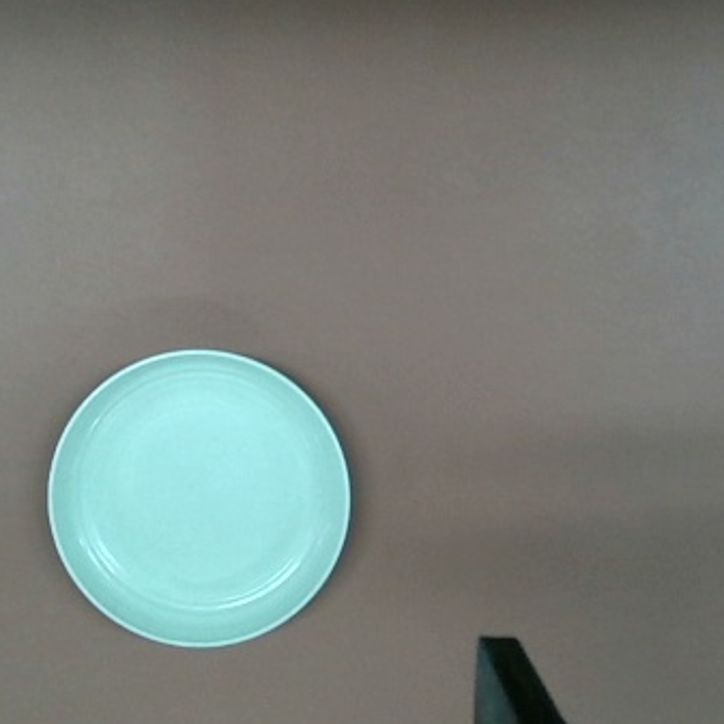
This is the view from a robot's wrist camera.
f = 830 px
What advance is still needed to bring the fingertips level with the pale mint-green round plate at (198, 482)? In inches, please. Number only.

15.6

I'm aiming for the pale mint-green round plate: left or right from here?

left

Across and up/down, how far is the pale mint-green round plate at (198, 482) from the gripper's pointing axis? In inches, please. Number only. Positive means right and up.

-2.0, -3.0

